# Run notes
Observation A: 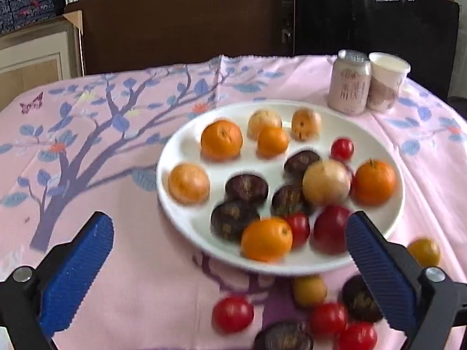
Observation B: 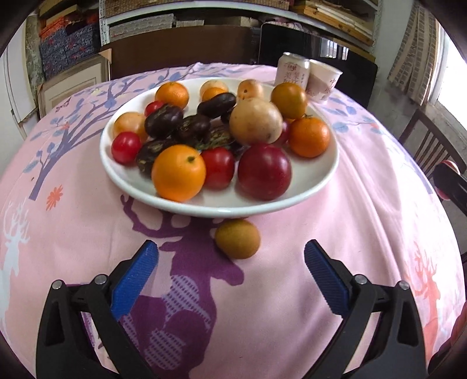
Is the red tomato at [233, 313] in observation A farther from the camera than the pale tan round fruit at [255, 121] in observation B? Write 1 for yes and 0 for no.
1
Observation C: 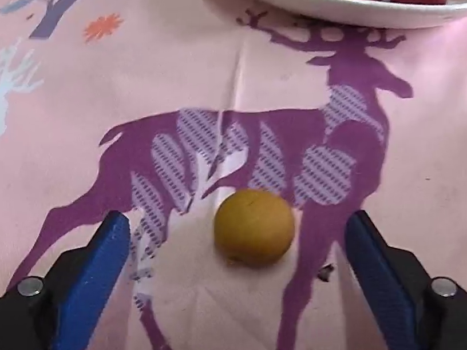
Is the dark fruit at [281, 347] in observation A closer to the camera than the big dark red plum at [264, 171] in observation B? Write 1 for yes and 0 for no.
0
